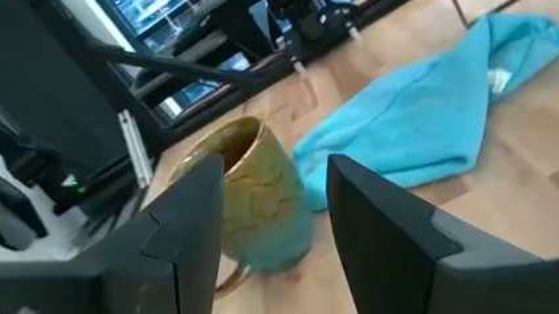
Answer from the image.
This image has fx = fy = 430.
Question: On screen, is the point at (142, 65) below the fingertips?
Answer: no

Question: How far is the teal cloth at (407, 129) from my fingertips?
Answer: 12.5 inches

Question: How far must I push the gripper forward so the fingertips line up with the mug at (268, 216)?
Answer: 7.2 inches

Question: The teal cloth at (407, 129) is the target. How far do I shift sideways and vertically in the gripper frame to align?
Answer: 5.6 inches to the right, 4.3 inches down

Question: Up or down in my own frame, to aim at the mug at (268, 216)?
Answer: down

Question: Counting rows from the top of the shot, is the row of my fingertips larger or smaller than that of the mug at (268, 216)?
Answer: smaller

